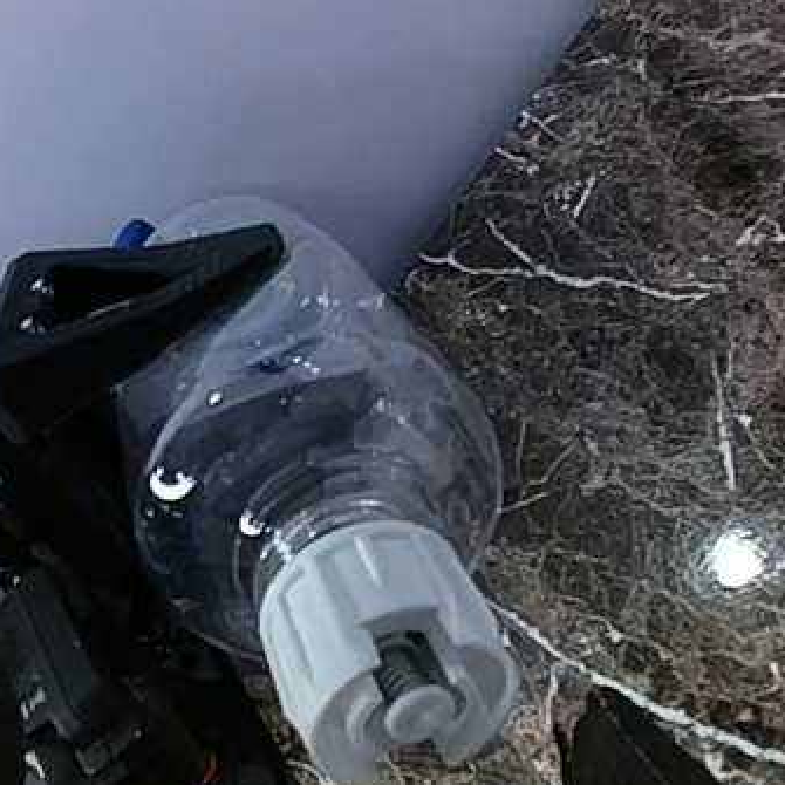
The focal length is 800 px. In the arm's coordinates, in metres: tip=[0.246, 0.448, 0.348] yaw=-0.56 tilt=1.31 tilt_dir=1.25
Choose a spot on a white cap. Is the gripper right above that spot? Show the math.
White cap: pixel (376, 586)
Where the gripper would land: (319, 745)
Offset right in the image ~ 0.012 m
Offset up in the image ~ 0.018 m
Image right, in the arm's axes = (cos(yaw), sin(yaw)) = (cos(-0.56), sin(-0.56)) = (0.847, -0.531)
Image up, in the arm's axes = (-sin(yaw), cos(yaw)) = (0.531, 0.847)
Move = offset right * image right + offset up * image up = 0.012 * (0.847, -0.531) + 0.018 * (0.531, 0.847) = (0.020, 0.009) m
New position = tip + move = (0.246, 0.448) + (0.020, 0.009) = (0.266, 0.457) m
Distance to move = sqrt(0.020**2 + 0.009**2) = 0.022 m
Lined up (within 0.02 m)? 0.022 >= 0.02, so no
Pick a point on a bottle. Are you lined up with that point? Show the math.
Bottle: pixel (312, 460)
Where the gripper would land: (319, 745)
Offset right in the image ~ -0.004 m
Offset up in the image ~ 0.049 m
Image right, in the arm's axes = (cos(yaw), sin(yaw)) = (cos(-0.56), sin(-0.56)) = (0.847, -0.531)
Image up, in the arm's axes = (-sin(yaw), cos(yaw)) = (0.531, 0.847)
Move = offset right * image right + offset up * image up = -0.004 * (0.847, -0.531) + 0.049 * (0.531, 0.847) = (0.023, 0.044) m
New position = tip + move = (0.246, 0.448) + (0.023, 0.044) = (0.269, 0.492) m
Distance to move = sqrt(0.023**2 + 0.044**2) = 0.050 m
Lined up (within 0.02 m)? 0.050 >= 0.02, so no
